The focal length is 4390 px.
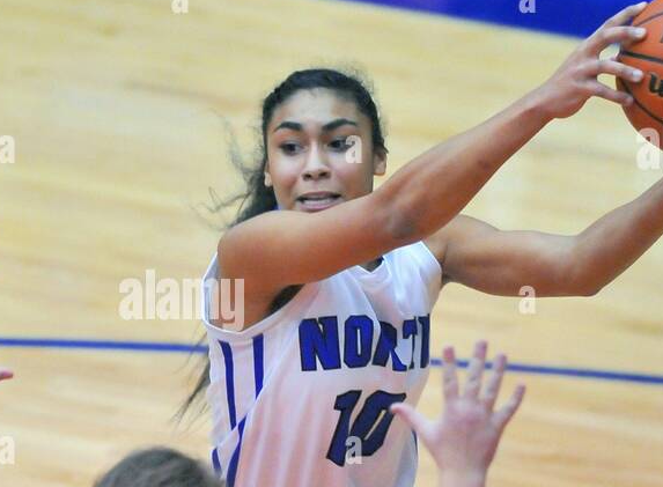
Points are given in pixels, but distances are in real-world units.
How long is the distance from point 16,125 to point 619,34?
9.72 meters

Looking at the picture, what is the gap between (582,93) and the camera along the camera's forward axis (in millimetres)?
6340

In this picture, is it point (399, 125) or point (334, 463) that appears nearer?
point (334, 463)

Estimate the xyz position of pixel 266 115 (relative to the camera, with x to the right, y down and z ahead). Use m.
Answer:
(-0.11, -0.23, 7.73)

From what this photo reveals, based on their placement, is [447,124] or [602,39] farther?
[447,124]

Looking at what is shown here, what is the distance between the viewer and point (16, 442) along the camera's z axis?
11991 millimetres

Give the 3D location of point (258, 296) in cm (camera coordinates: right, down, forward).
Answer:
(-12, 9, 746)

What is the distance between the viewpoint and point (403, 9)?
18.9 meters

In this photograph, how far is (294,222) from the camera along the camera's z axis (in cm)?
704

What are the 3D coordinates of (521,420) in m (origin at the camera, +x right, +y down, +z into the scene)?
(0.54, 0.50, 12.54)

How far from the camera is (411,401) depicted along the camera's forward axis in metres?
7.75

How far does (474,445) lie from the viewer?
5485mm

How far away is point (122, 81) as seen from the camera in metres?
17.3

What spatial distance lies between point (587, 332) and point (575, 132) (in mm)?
3123

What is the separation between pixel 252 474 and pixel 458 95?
9583 mm

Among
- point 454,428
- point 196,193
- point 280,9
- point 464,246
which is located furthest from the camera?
point 280,9

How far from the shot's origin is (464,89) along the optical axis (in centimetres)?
1728

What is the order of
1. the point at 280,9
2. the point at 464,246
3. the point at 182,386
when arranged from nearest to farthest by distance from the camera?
the point at 464,246, the point at 182,386, the point at 280,9

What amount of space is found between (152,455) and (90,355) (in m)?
7.41

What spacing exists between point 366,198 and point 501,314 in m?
7.07

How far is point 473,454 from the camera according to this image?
5493 mm

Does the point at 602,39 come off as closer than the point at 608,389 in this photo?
Yes

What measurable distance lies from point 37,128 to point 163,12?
266 centimetres
